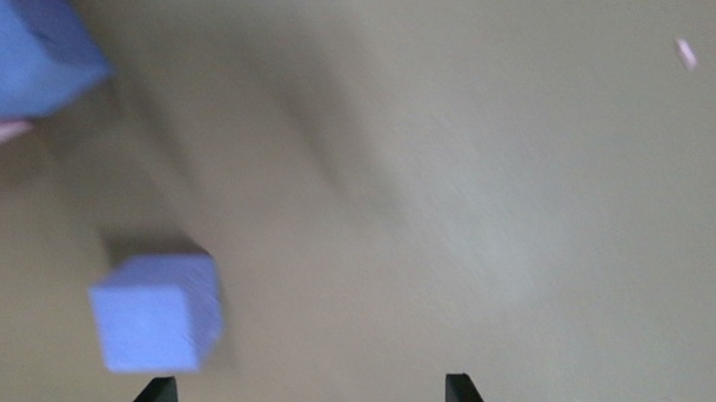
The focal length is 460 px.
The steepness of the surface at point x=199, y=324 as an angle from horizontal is 90 degrees.
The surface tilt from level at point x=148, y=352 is 2 degrees.
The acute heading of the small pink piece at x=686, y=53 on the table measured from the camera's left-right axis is 56 degrees.
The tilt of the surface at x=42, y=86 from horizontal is 89 degrees.
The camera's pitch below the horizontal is 77 degrees.
